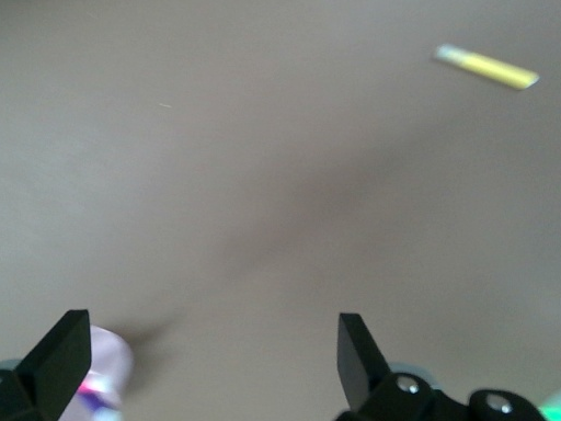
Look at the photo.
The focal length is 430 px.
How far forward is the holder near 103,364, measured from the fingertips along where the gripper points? 31.9 cm
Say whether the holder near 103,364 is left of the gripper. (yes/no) yes
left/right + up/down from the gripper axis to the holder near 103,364 15.8 cm to the left, 21.3 cm down
